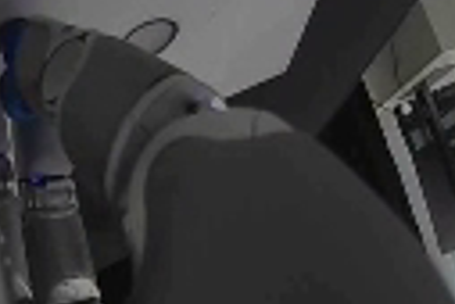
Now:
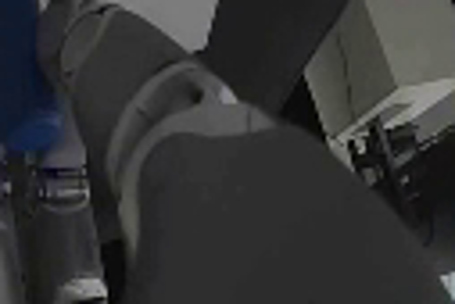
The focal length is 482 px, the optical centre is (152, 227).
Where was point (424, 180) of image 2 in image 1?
out of view
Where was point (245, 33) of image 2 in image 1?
[320, 51]
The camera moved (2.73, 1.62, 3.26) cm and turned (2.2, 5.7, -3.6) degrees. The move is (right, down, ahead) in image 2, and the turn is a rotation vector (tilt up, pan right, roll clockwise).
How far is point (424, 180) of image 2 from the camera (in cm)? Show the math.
In image 1: out of view, so can't triangulate
Estimated depth: about 154.6 cm
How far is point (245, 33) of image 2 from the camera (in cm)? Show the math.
In image 1: (320, 51)
Lens distortion: too large to triangulate
Estimated depth: about 24.9 cm
